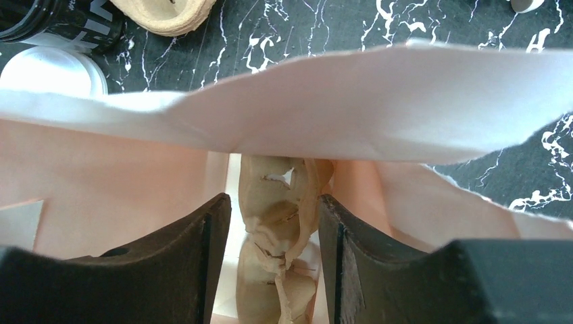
more distant: the spot at 257,183 or the spot at 173,304:
the spot at 257,183
the spot at 165,58 camera range:
11.4 in
measured depth of the spot at 184,252:
3.2 in
the spot at 278,19 minus the spot at 261,212 depth:
6.2 in
depth at the spot at 555,171:
11.0 in
